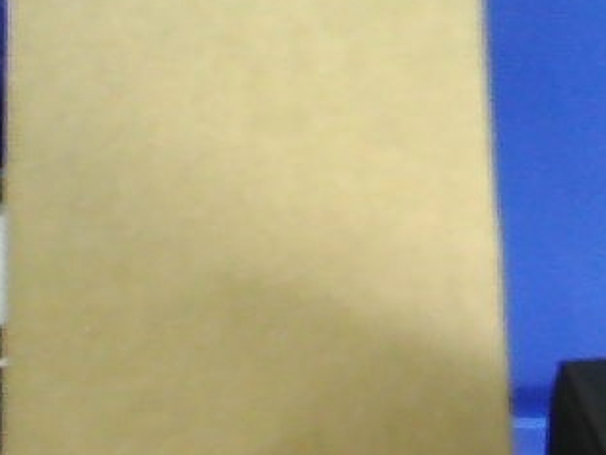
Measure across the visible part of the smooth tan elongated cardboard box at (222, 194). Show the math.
Actual size ~ 4.9 cm
Edges: (8, 194), (492, 194)
Apparent size = 492 - 8 = 484 px
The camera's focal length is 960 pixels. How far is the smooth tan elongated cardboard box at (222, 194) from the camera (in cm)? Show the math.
Depth = focal length * actual size / apparent size = 960 * 4.9 / 484 = 9.7 cm
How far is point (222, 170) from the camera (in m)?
0.098
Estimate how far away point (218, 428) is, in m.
0.093
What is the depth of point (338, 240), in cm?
9.6
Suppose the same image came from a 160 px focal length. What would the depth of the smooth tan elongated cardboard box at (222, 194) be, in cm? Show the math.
Depth = focal length * actual size / apparent size = 160 * 4.9 / 484 = 1.6 cm
